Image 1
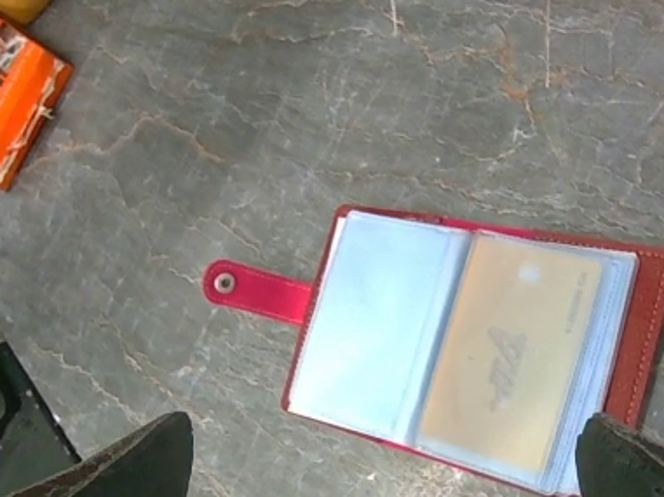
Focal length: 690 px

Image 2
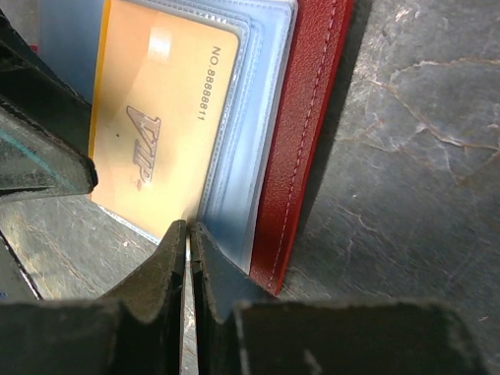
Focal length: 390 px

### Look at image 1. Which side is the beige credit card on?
Right.

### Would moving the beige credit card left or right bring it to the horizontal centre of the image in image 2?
Right.

